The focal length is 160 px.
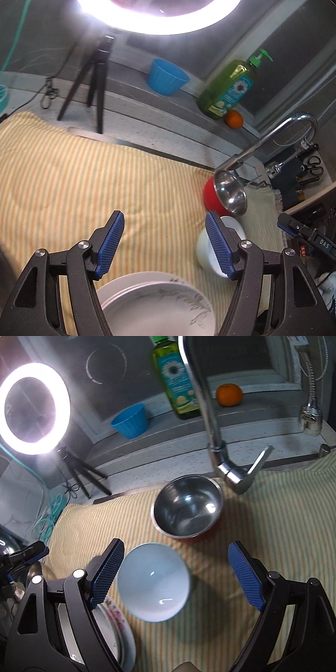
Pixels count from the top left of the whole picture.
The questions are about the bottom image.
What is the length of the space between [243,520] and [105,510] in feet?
1.049

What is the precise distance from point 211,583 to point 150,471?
0.335 m

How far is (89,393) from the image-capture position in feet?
1.270

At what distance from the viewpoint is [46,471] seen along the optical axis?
539 mm

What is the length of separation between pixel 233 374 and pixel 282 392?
16.2 centimetres

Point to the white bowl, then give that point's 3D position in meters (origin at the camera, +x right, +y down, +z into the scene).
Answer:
[154,581], at (-0.021, 0.116, 0.219)

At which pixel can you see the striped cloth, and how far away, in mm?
(290, 517), 196 mm

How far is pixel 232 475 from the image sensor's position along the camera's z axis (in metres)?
0.240

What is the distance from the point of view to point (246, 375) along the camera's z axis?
1.056 ft

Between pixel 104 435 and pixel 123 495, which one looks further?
pixel 104 435

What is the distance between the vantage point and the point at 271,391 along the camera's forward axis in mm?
308

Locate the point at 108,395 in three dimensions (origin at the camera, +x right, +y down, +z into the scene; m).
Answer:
(-0.201, -0.352, 0.403)

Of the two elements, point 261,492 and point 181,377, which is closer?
point 261,492

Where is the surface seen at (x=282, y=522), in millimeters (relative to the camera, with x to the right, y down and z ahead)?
(177, 30, 200)

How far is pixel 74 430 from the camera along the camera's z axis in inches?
17.85

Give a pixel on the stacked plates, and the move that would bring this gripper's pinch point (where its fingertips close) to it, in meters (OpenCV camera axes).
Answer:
(120, 628), offset (-0.084, 0.162, 0.055)

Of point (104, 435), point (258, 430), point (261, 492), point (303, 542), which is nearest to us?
point (303, 542)

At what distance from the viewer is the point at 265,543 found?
0.199 meters

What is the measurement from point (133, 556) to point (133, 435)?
0.335 metres

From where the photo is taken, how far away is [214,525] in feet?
0.649
